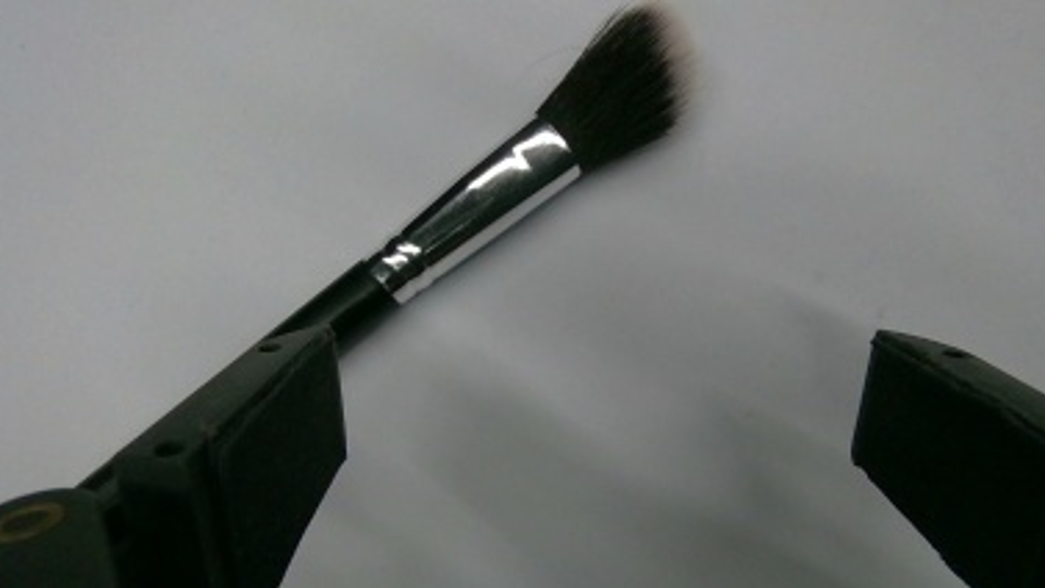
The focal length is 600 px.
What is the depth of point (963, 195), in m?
0.124
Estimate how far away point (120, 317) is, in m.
0.129
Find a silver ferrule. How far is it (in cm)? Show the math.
Position in the image: (528, 173)
Edge pixels: (377, 282), (564, 143)
Size in the image = √((564 - 377)² + (282 - 143)²) = 233 px
Actual size ≈ 4.6 cm
Depth = focal length · actual size / size in the image = 600 · 4.6 / 233 = 11.8 cm
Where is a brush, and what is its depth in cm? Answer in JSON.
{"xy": [613, 106], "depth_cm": 11.8}
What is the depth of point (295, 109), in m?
0.138
